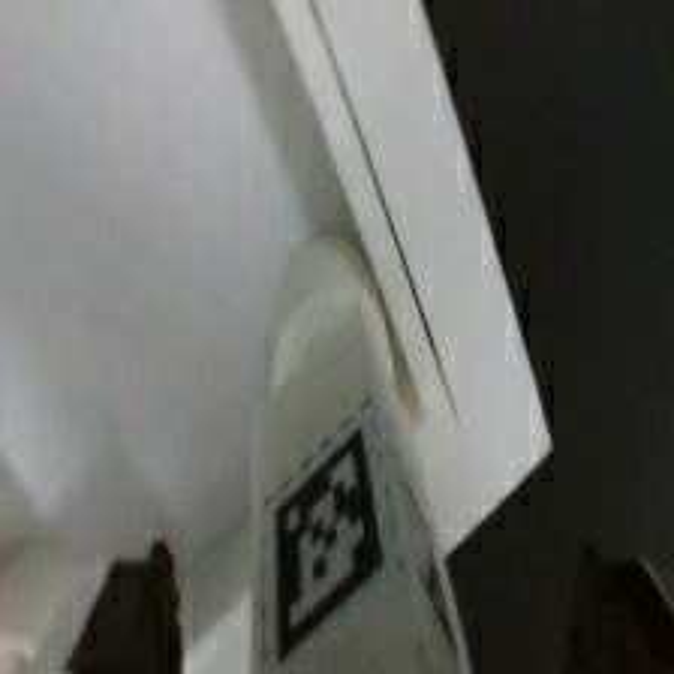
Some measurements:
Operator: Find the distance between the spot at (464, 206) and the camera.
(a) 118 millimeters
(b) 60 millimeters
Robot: (a)
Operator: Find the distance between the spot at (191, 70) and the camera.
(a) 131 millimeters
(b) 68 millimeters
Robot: (a)
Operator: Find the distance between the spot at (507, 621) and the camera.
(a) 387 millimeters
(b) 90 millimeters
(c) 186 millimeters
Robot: (c)
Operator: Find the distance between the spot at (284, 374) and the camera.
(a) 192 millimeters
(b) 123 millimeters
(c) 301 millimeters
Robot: (b)
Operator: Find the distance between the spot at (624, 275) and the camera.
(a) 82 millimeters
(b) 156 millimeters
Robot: (b)
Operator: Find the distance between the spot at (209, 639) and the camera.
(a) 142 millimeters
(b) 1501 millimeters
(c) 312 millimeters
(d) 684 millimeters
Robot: (a)
